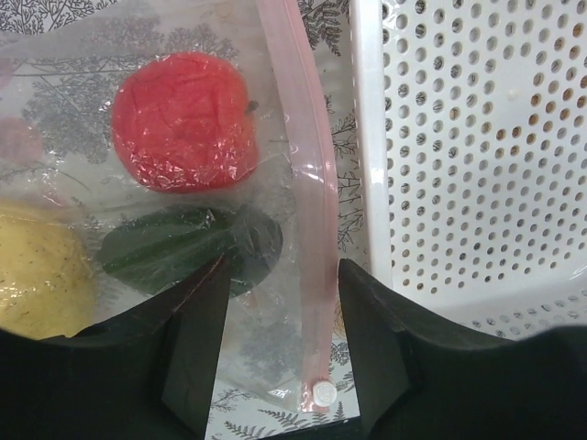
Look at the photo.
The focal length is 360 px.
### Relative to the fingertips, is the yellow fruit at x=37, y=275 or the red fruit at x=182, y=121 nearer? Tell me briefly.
My pick is the red fruit.

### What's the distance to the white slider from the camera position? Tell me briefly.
Roughly 208 millimeters from the viewpoint.

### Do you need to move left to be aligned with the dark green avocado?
yes

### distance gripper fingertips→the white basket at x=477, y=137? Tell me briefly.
159 millimeters in a straight line.

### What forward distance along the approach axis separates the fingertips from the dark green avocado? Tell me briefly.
28 millimeters.

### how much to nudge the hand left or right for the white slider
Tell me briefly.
Looks like 22 millimeters to the right.

